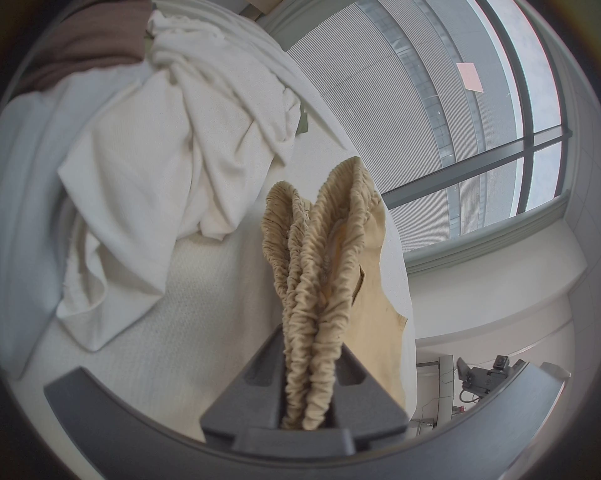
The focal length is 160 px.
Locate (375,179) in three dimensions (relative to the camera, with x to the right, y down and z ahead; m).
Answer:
(0.622, -0.504, 1.208)

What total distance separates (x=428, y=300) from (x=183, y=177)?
7.167 feet

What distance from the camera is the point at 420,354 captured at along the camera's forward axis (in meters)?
1.532

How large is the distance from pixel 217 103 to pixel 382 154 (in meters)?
1.331

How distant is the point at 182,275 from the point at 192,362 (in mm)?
48

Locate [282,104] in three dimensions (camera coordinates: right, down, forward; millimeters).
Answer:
(-19, -146, 142)

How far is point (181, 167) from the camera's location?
0.062m

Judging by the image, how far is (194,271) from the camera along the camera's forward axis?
3.21 inches

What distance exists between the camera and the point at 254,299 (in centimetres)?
10.7

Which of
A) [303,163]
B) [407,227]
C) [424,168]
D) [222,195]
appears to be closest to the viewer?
[222,195]

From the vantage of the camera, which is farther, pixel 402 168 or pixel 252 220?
pixel 402 168

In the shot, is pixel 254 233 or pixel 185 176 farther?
pixel 254 233

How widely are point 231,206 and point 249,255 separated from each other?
0.038 meters

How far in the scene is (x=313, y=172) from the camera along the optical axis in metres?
0.239

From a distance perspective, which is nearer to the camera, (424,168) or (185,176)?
(185,176)

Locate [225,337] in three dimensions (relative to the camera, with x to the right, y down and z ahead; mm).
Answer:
(-45, 58, 83)

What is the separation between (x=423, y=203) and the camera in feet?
3.868

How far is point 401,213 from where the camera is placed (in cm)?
130.3

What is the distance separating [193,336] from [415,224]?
174.0 cm

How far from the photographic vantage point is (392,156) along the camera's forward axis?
1.057 metres

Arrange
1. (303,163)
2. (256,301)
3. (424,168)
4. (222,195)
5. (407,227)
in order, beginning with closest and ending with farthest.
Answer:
(222,195), (256,301), (303,163), (424,168), (407,227)

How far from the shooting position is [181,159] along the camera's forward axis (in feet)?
0.200

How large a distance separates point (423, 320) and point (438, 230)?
0.993 meters
